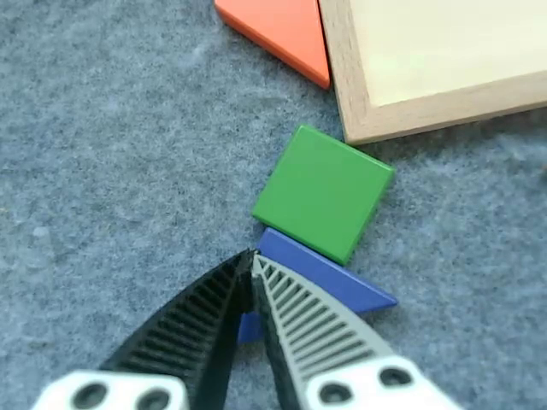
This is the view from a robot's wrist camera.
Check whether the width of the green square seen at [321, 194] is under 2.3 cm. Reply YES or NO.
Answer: NO
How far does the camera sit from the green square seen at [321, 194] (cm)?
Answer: 12.5 cm
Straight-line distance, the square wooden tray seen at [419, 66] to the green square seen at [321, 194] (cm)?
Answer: 5.5 cm
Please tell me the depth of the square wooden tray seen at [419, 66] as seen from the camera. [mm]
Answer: 131 mm
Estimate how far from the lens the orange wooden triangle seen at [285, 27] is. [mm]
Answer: 131 mm
